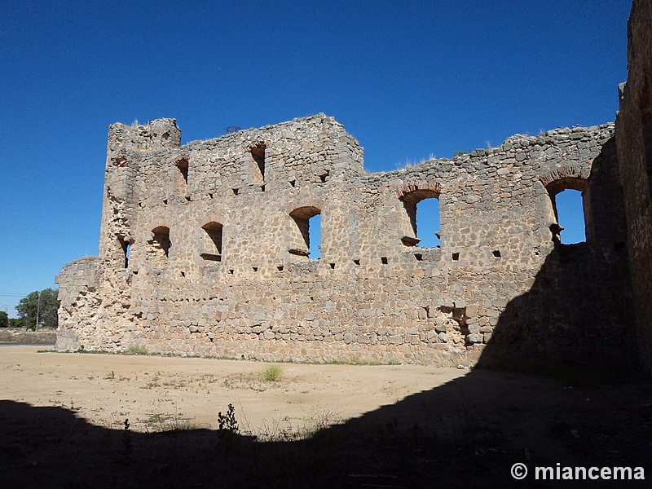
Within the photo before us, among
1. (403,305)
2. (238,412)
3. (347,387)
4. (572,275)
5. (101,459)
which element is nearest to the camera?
(101,459)

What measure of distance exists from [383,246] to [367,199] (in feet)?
4.29

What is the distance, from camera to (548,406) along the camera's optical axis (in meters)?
6.05

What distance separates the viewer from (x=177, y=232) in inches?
590

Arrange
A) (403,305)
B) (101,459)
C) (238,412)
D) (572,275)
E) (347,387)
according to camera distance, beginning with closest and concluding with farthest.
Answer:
(101,459) → (238,412) → (347,387) → (572,275) → (403,305)

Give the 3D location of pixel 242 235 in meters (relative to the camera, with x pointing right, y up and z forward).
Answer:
(-2.39, 0.24, 13.82)

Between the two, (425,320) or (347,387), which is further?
(425,320)

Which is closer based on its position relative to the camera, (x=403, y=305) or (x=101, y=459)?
(x=101, y=459)

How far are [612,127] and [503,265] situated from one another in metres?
3.42

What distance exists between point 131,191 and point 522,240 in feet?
40.2

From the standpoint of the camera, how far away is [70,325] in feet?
51.3

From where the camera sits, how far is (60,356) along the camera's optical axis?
1314cm

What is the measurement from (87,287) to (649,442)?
1541 cm

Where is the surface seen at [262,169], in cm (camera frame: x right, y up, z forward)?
(-196, 229, 1485)

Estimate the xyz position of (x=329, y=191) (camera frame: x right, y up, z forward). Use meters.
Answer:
(0.10, 1.37, 12.65)

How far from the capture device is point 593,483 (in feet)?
11.4

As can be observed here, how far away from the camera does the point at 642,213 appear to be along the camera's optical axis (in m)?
7.34

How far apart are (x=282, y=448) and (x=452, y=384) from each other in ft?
14.9

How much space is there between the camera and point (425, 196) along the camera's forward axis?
11859 millimetres

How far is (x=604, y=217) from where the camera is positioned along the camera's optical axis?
30.7ft

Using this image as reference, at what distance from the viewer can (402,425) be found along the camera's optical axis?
16.6ft

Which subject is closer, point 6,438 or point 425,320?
point 6,438

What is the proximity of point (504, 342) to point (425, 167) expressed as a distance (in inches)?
172
